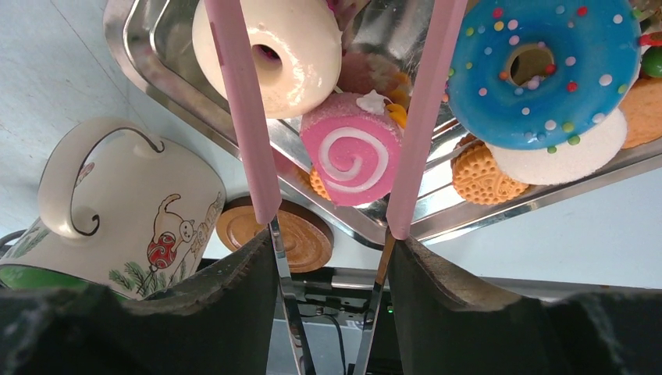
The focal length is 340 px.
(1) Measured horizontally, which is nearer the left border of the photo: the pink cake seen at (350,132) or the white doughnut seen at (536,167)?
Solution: the pink cake
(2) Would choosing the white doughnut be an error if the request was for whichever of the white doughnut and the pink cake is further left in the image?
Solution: yes
